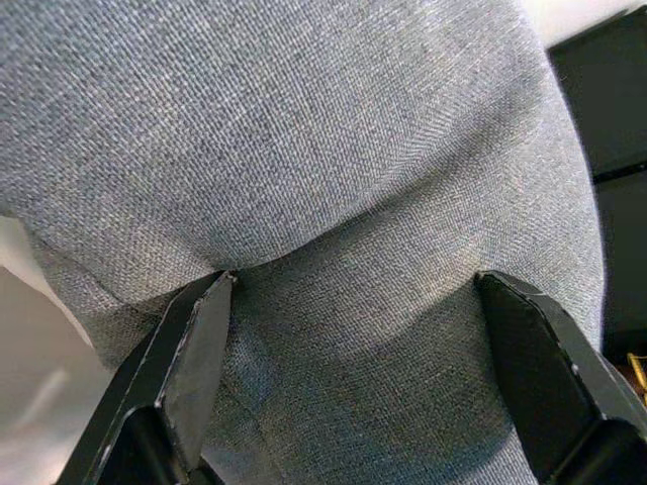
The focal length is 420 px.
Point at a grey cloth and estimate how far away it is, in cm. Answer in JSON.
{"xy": [334, 151], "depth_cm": 8.3}
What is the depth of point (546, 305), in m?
0.086
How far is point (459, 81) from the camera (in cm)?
9.1
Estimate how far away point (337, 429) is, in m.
0.100
